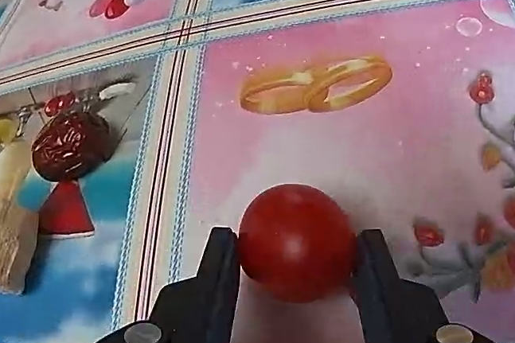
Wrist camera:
The true width of the red tomato located at 296,242 is 3 centimeters.
